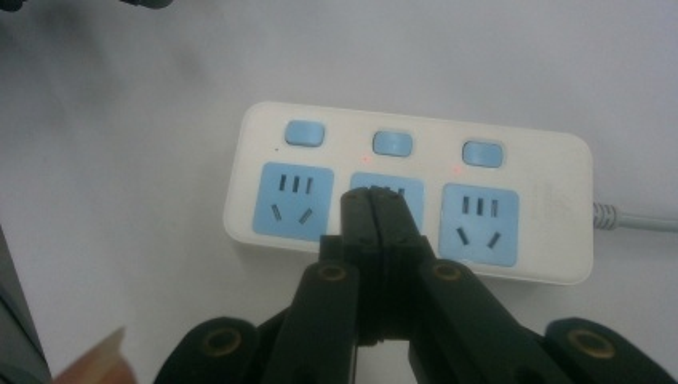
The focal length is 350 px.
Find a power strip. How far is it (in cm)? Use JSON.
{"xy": [493, 181], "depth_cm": 15.8}
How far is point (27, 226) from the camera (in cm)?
19.3
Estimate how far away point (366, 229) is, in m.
0.088
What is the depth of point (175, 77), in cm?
20.7
